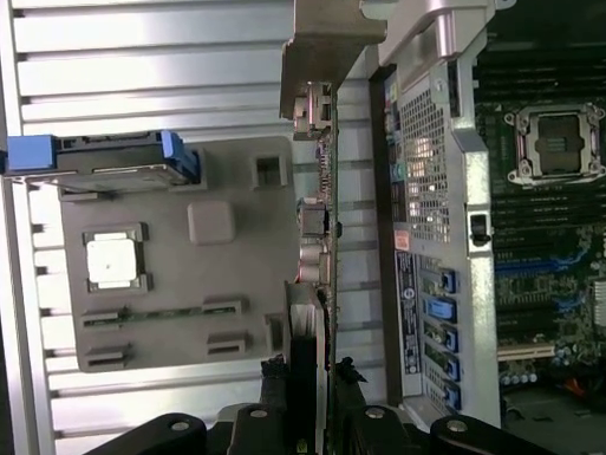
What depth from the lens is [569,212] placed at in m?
0.460

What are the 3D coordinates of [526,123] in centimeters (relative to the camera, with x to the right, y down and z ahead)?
(21.3, -9.9, 45.0)

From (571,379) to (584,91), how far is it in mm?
276

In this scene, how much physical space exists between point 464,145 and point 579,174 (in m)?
0.229

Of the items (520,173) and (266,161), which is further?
(520,173)

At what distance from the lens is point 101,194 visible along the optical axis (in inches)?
15.91

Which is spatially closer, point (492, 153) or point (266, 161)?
point (266, 161)

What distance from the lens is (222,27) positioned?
44.1cm

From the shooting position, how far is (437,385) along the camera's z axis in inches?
15.28

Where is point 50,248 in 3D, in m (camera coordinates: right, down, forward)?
(-0.241, 0.020, 0.432)

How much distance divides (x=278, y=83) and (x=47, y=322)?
1.044 feet

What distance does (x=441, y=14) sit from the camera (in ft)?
0.981

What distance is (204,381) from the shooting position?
447 mm

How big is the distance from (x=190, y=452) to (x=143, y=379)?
0.383 m

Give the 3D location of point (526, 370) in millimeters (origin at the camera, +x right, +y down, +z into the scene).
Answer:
(218, 140, 457)

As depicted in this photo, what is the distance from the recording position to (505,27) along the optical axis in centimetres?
37.9

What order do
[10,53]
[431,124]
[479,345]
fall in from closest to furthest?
[479,345] → [431,124] → [10,53]

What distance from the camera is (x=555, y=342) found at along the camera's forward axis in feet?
1.515

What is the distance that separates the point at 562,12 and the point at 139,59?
356 mm

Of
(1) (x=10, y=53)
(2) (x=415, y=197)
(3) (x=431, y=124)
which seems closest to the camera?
(3) (x=431, y=124)

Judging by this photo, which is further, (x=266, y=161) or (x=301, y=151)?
(x=301, y=151)

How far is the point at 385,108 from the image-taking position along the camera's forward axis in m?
0.436

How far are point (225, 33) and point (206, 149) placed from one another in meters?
0.112
